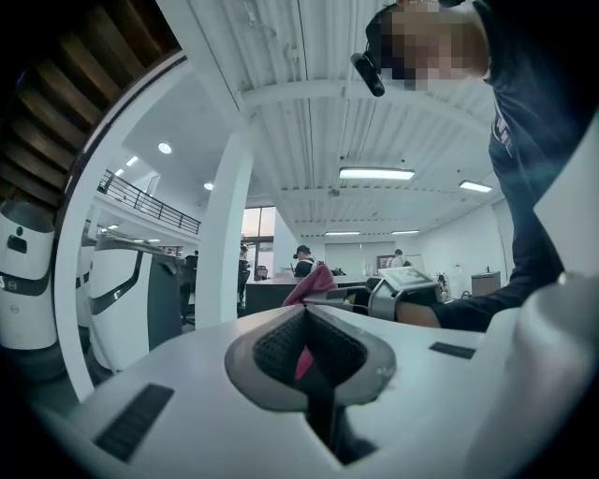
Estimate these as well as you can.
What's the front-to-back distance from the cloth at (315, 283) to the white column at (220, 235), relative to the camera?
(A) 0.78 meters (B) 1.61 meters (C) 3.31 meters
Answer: (A) 0.78 meters
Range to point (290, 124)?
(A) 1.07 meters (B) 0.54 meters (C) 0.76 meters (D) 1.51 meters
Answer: (D) 1.51 meters
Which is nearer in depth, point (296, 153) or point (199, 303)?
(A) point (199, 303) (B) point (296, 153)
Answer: (A) point (199, 303)
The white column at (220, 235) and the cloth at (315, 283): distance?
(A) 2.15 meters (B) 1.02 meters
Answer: (B) 1.02 meters
